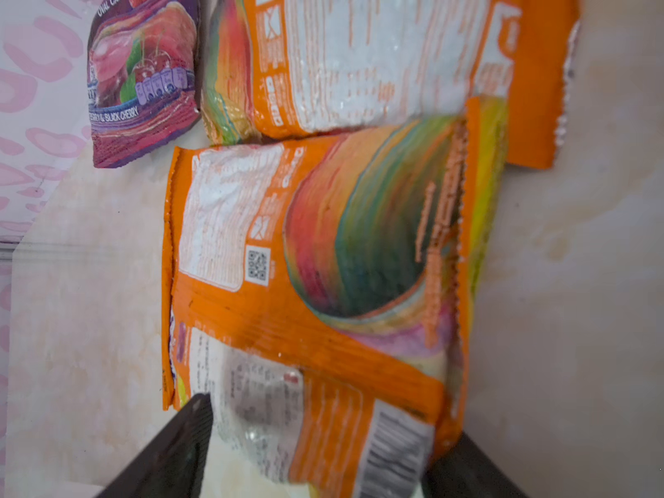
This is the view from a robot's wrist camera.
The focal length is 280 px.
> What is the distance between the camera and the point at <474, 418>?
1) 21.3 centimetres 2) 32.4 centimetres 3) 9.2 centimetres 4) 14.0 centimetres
3
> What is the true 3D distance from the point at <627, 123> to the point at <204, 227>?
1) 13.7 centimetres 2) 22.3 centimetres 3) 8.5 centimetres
1
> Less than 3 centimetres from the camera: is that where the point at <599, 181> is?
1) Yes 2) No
2
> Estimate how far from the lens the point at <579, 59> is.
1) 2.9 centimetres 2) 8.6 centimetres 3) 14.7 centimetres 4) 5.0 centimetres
2
